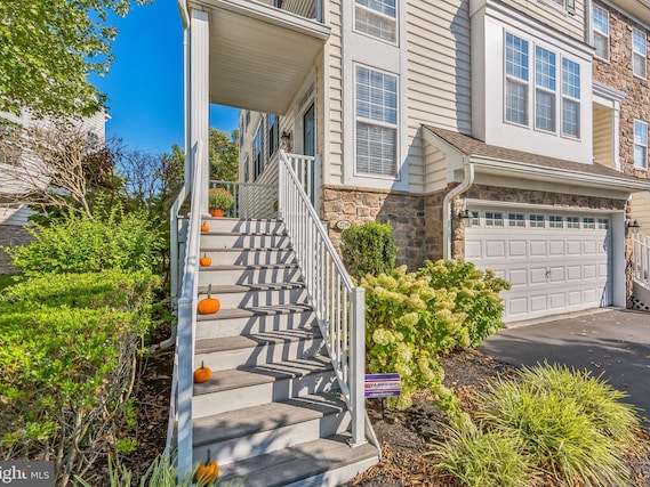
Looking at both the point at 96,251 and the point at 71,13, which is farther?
the point at 71,13

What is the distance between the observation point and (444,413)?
2.59m

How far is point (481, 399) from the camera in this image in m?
2.99

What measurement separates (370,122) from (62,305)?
486 cm

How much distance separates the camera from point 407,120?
18.7 ft

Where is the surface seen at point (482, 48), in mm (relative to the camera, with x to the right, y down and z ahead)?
(3077, -3800, 5873)

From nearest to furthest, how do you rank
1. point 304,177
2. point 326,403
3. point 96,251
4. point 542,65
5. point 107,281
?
point 326,403 < point 107,281 < point 96,251 < point 304,177 < point 542,65

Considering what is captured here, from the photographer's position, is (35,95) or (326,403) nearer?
(326,403)

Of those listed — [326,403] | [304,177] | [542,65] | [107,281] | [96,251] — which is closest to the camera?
[326,403]

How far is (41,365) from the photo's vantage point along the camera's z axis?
5.48 ft

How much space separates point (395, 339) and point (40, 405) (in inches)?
89.2

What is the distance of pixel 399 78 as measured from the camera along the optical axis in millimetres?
5599

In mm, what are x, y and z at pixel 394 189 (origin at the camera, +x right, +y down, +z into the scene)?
(1289, -984, 5612)

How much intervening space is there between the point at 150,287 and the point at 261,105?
5.71 m

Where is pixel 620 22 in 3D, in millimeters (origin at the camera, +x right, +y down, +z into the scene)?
(8603, -6438, 8559)

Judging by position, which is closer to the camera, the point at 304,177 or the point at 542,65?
the point at 304,177

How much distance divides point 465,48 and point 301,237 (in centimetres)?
547

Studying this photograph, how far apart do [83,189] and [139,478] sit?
6508 mm

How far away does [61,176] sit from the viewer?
661cm

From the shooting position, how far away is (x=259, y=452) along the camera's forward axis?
223 cm

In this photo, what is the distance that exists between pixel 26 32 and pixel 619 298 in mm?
13048

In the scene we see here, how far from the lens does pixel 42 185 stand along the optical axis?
23.1 feet

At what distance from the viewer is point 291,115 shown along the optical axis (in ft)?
24.3
